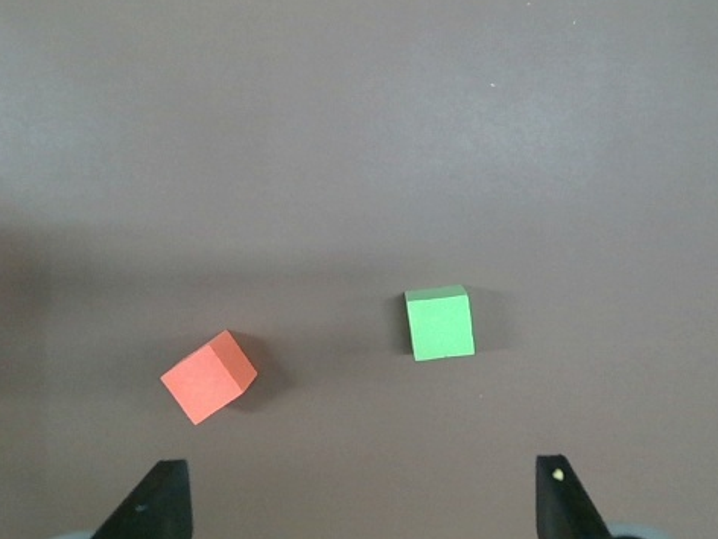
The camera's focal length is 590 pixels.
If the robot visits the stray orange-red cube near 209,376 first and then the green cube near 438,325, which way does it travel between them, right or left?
right
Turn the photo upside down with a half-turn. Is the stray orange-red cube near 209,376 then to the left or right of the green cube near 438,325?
right
